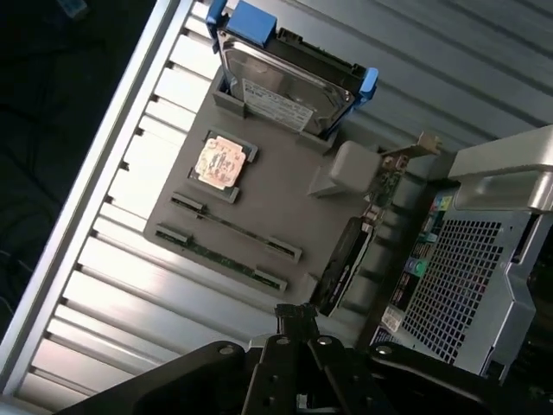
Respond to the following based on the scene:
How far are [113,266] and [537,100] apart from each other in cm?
51.3

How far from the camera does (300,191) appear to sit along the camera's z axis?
0.365 metres

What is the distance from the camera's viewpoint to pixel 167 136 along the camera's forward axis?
0.366m

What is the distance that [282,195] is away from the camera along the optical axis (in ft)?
1.193

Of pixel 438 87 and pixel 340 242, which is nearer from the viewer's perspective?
pixel 340 242

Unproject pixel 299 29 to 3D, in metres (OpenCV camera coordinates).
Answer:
(0.026, -0.202, 0.375)

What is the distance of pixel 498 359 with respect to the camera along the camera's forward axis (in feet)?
0.698

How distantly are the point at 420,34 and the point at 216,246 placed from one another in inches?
12.98

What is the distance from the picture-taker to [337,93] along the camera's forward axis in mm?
227

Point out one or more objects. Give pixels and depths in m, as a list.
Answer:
- upright dark expansion card (341, 258): 0.305 m
- square processor chip (221, 161): 0.348 m
- hard drive (284, 78): 0.234 m

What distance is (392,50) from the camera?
380 mm

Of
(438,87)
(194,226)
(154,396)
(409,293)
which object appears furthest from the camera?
(438,87)

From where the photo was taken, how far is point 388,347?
10.3 centimetres

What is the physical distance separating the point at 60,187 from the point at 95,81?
15.00 inches

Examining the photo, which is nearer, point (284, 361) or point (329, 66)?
point (284, 361)

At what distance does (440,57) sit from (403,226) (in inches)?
7.74

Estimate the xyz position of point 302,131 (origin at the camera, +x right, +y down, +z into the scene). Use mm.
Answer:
(26, -77, 330)

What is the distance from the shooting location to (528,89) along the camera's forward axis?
1.276 ft
